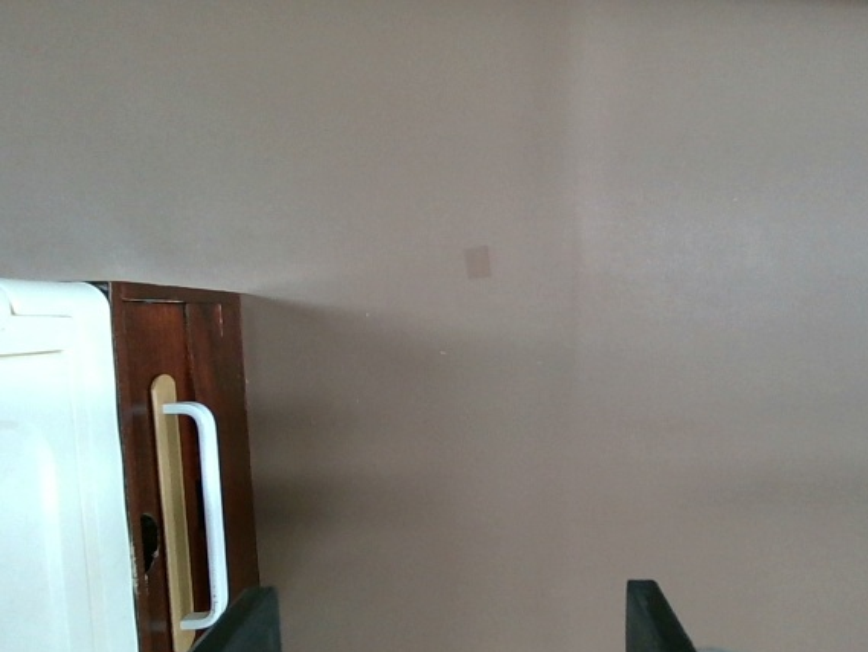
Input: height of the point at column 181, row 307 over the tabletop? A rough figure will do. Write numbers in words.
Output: Twelve centimetres.
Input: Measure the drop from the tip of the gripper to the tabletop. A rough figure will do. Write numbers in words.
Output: Forty-three centimetres.
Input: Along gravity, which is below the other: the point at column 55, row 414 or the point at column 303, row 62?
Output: The point at column 303, row 62.
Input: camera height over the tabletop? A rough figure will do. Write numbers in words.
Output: Fifty-eight centimetres.
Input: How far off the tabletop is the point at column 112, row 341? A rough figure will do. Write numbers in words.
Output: Twenty-one centimetres.
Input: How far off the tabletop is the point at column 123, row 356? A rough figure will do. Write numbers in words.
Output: Twenty centimetres.
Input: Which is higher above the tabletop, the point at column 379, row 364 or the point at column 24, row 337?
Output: The point at column 24, row 337.
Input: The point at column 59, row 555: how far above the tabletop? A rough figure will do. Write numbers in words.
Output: Twenty-seven centimetres.
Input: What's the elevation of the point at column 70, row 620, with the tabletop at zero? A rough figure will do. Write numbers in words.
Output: Twenty-seven centimetres.
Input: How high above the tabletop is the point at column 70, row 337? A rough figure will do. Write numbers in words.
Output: Twenty-four centimetres.
